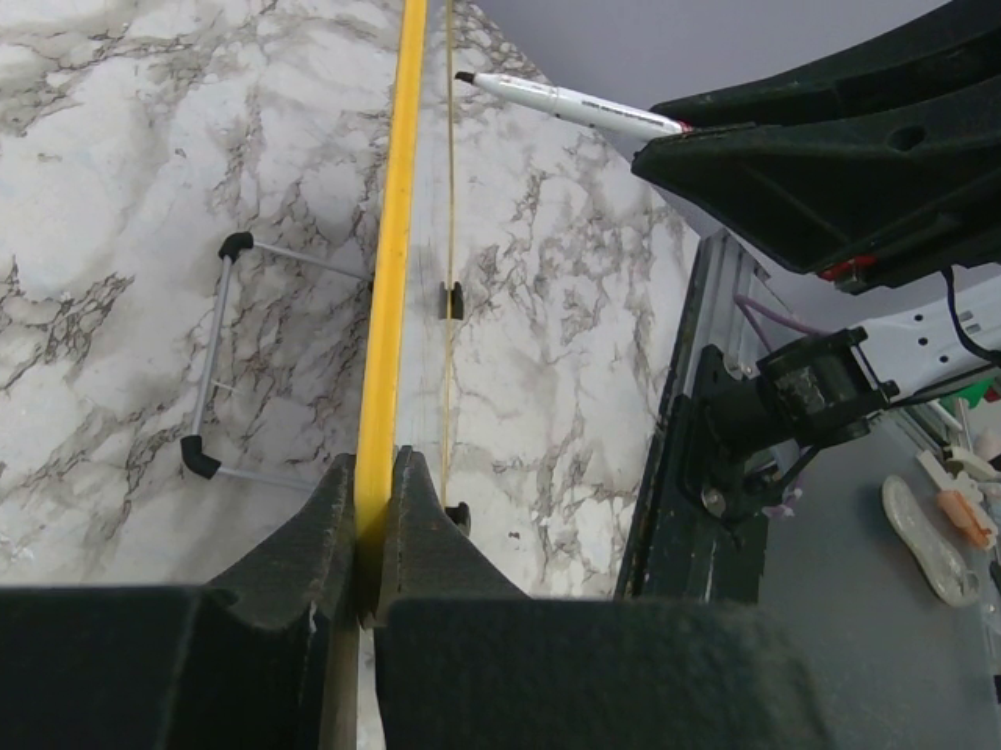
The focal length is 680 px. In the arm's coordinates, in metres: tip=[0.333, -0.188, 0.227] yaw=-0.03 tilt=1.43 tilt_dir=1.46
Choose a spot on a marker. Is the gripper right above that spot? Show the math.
Marker: pixel (577, 108)
Spot straight below the gripper: (155, 630)
Offset right in the picture: about 0.062 m
Offset up in the picture: about 0.139 m
Picture right, in the arm's axes = (cos(yaw), sin(yaw)) = (cos(-0.03), sin(-0.03)) = (1.000, -0.030)
Picture up, in the arm's axes = (-sin(yaw), cos(yaw)) = (0.030, 1.000)
Move = offset right * picture right + offset up * picture up = 0.062 * (1.000, -0.030) + 0.139 * (0.030, 1.000) = (0.066, 0.137) m
Goal = tip + move = (0.333, -0.188) + (0.066, 0.137) = (0.399, -0.051) m
Distance to move = sqrt(0.066^2 + 0.137^2) = 0.152 m
Lined up (within 0.02 m)? 0.152 >= 0.02, so no
